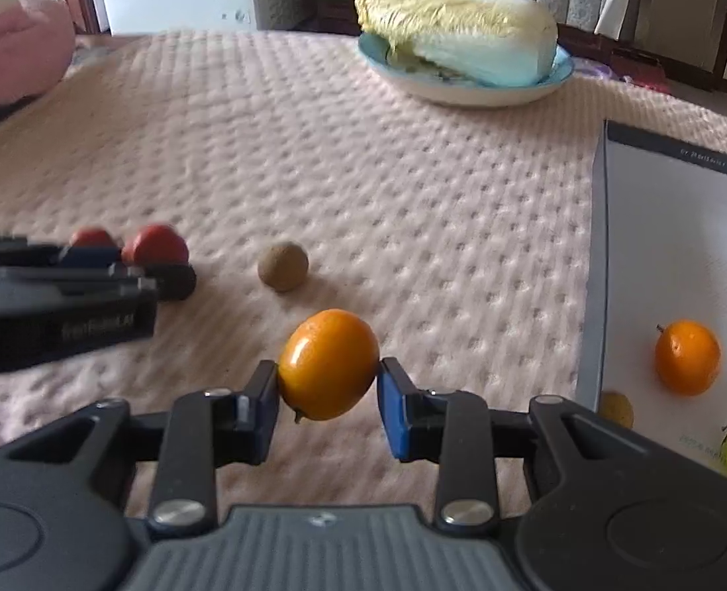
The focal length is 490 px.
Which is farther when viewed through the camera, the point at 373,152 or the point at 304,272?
the point at 373,152

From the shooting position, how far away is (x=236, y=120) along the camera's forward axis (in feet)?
1.244

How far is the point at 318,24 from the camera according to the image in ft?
5.918

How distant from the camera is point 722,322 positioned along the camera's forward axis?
221 millimetres

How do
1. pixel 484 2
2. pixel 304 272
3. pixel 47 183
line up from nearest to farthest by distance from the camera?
pixel 304 272 → pixel 47 183 → pixel 484 2

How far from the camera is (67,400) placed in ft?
0.655

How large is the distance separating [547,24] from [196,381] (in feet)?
1.264

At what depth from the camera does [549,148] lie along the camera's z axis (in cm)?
34.4

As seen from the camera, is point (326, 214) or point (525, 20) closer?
point (326, 214)

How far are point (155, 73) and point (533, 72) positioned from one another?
0.390m

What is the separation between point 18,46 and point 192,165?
28.7cm

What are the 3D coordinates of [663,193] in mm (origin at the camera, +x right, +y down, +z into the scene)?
(208, -65, 288)

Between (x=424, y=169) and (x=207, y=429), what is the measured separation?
0.898 ft

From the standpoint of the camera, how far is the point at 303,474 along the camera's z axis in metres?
0.182

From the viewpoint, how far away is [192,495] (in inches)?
2.42

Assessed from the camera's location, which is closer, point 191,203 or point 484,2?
point 191,203

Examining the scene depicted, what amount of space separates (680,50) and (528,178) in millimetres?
1992

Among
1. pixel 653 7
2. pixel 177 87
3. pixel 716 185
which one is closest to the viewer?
pixel 716 185

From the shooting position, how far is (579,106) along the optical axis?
391mm

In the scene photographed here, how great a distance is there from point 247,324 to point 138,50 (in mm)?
489

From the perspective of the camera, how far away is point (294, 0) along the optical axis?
5.754 ft

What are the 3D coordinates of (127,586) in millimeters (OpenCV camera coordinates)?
(-25, 33, 43)

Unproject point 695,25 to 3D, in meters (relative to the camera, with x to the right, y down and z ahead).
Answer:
(1.414, -1.059, 1.455)
